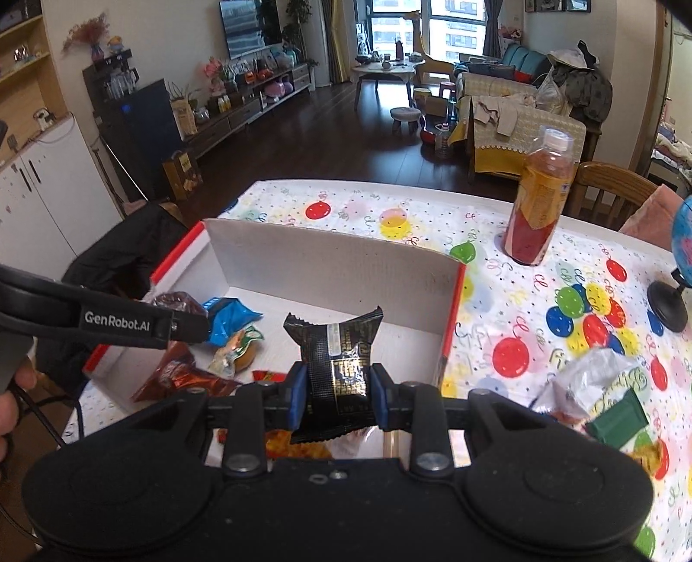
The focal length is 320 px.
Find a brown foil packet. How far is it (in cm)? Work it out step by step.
Pixel: (335, 352)
Edge pixels: (333, 323), (340, 435)
Size in pixels = √((340 − 333)² + (435 − 323)²) = 112 px
Physical size ≈ 5.3 cm
Distance from the camera = focal length × physical size ÷ size in pixels = 320 × 5.3 ÷ 112 = 15.1 cm
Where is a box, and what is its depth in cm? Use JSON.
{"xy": [320, 276], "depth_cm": 32.8}
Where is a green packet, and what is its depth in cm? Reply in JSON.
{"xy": [236, 356], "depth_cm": 29.3}
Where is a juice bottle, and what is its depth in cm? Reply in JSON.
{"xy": [549, 166], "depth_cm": 28.5}
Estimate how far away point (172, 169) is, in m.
1.856
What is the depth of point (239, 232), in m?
0.325
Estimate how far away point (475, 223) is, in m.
0.440
